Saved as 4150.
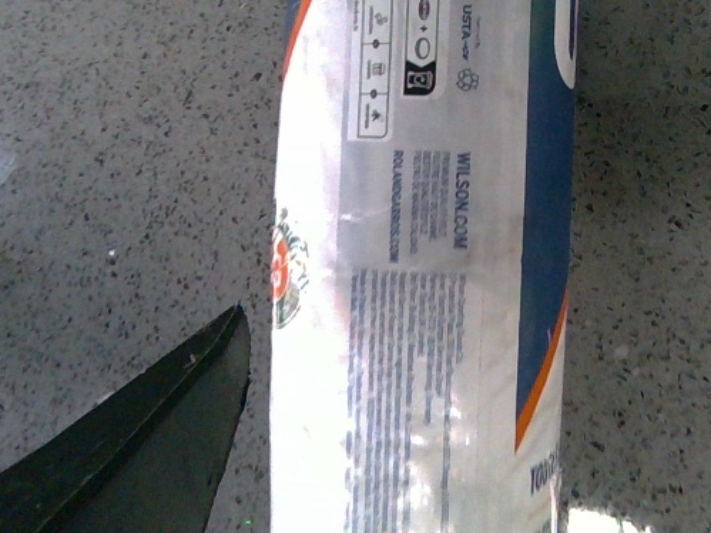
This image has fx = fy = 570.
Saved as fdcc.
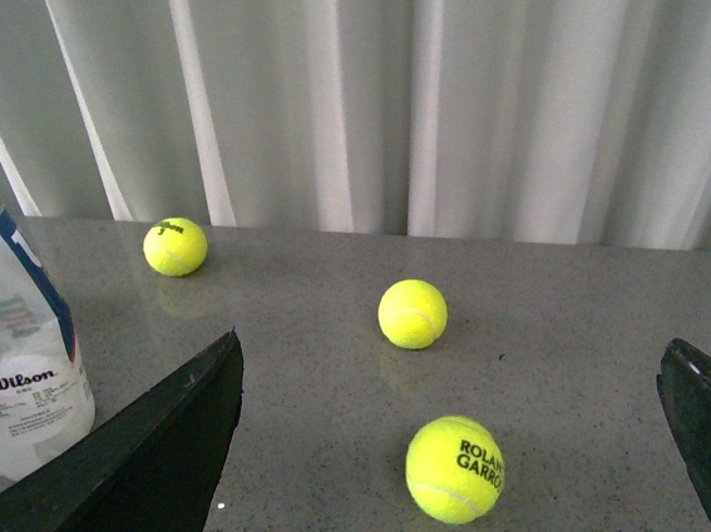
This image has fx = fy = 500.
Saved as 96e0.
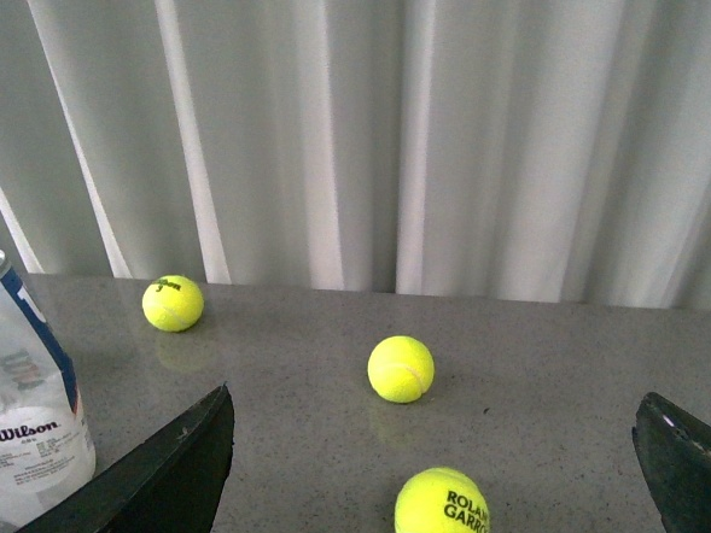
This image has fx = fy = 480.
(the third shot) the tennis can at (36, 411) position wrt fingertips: left by 244 mm, down by 159 mm, forward by 162 mm
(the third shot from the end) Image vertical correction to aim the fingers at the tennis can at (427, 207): up
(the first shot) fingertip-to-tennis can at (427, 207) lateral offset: left by 8 mm
